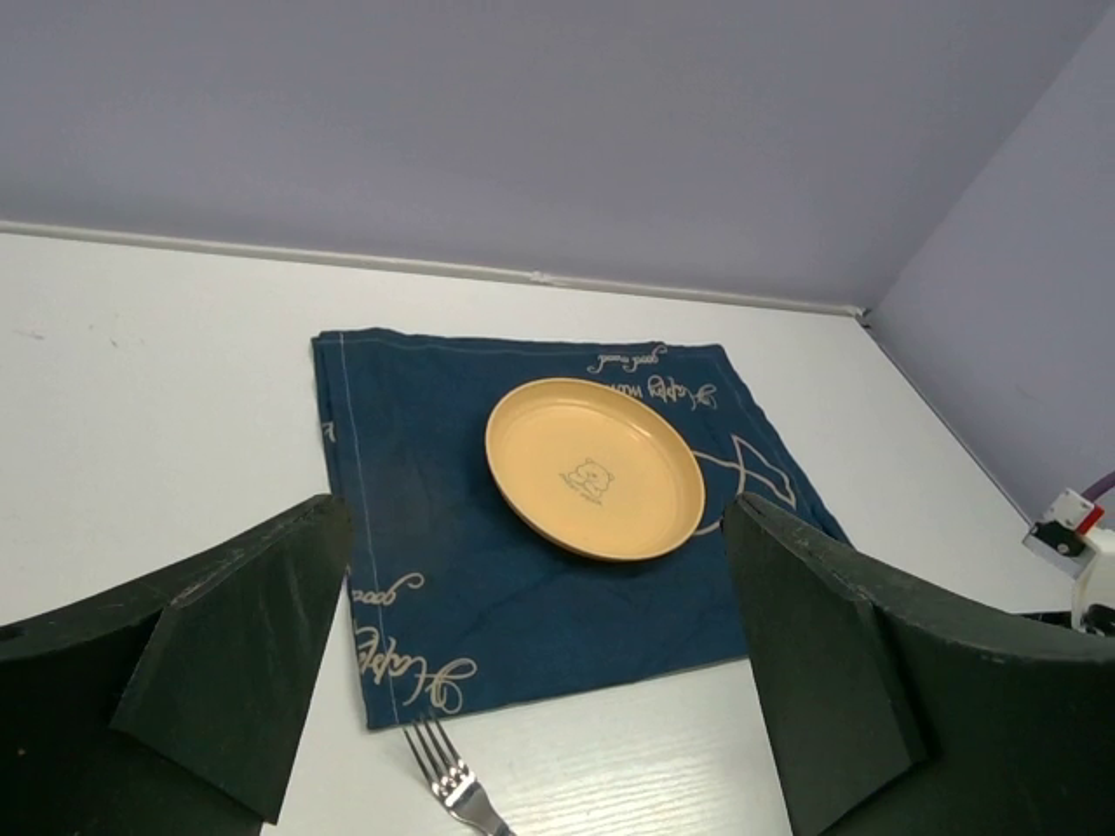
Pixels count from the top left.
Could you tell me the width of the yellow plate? It measures about 19.7 centimetres.
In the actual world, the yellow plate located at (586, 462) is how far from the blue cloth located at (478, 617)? Best guess: 18.8 centimetres.
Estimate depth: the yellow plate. 60.8 centimetres, roughly.
